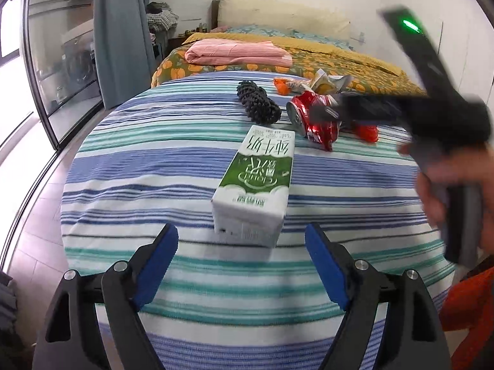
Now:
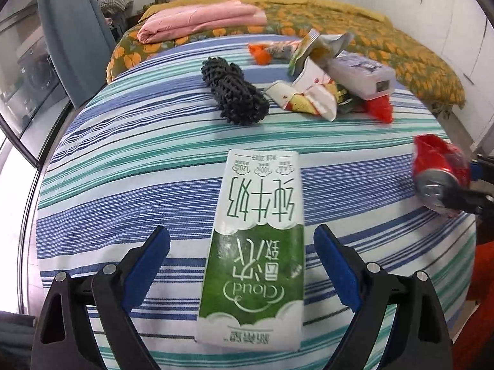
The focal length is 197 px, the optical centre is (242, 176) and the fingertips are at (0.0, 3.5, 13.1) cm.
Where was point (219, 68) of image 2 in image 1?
[251, 87]
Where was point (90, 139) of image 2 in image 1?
[140, 116]
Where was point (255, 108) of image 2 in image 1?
[272, 113]
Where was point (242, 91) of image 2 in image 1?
[265, 100]
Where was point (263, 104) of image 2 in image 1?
[277, 110]
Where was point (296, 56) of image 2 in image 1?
[307, 89]
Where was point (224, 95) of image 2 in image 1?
[252, 101]
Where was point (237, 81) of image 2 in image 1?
[262, 95]
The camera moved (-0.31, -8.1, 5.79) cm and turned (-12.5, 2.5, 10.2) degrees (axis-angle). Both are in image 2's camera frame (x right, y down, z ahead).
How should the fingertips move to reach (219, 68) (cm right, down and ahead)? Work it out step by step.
In image 1: (251, 87)
Lens distortion: noticeable, but triangulation still works here
Corrected for the turn = (251, 87) rotated by (12.5, -2.5, -10.2) degrees = (221, 29)
Parallax in y = 29 - 68 = -39 px
Pixels from centre = 29 - 176 = -147 px
Depth = (focal length * move down - pixels from centre * move ahead) / parallax = (197 * (-8.1) - (-147) * 5.79) / (-39) = (-1595.7 - (-851.13)) / (-39) = -744.57 / (-39) = 19.1 cm
Right of the camera ~ -2.5 cm
Down from the camera ~ -11.8 cm
From the fingertips = (right, down, depth) - fingertips = (-2.5, -11.8, 19.1) - (0.0, 3.5, 13.1) = (-2.5, -15.3, 6.0) cm
Between the fingers? no
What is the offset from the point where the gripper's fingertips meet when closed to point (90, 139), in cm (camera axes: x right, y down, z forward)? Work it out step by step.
In image 1: (140, 116)
Lens distortion: noticeable, but triangulation still works here
Corrected for the turn = (140, 116) rotated by (12.5, -2.5, -10.2) degrees = (105, 86)
Parallax in y = 86 - 139 = -53 px
Pixels from centre = 86 - 176 = -90 px
Depth = (focal length * move down - pixels from centre * move ahead) / parallax = (197 * (-8.1) - (-90) * 5.79) / (-53) = (-1595.7 - (-521.1)) / (-53) = -1074.6 / (-53) = 20.3 cm
Right of the camera ~ -20.5 cm
Down from the camera ~ -5.0 cm
From the fingertips = (right, down, depth) - fingertips = (-20.5, -5.0, 20.3) - (0.0, 3.5, 13.1) = (-20.5, -8.5, 7.2) cm
Between the fingers? no
